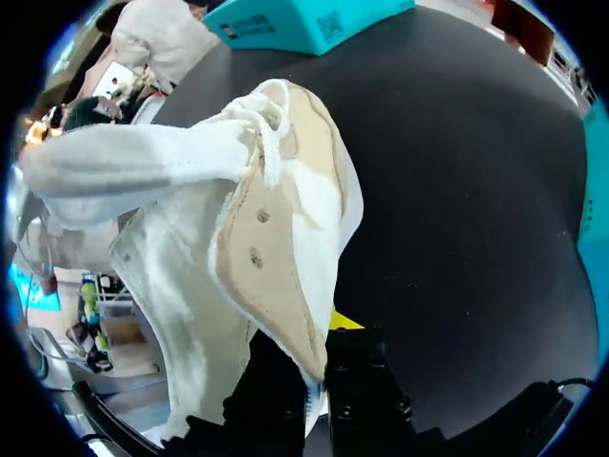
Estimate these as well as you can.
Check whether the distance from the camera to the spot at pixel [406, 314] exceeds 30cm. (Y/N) N
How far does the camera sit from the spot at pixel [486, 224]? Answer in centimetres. 12.2cm
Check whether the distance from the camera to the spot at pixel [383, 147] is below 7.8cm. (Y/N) N
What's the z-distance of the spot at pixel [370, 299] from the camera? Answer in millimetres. 150mm
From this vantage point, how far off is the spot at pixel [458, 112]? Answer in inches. 5.4in
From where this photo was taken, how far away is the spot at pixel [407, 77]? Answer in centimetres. 15.8cm
